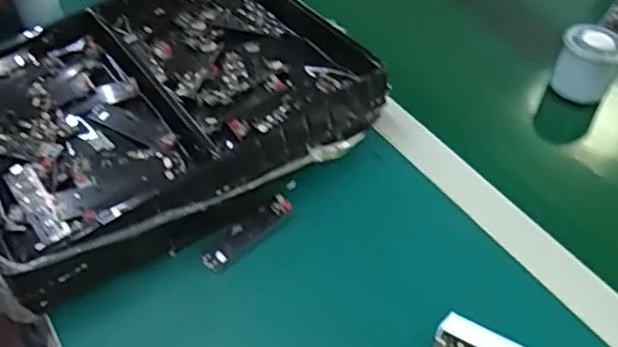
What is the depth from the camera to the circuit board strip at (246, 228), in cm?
55.1
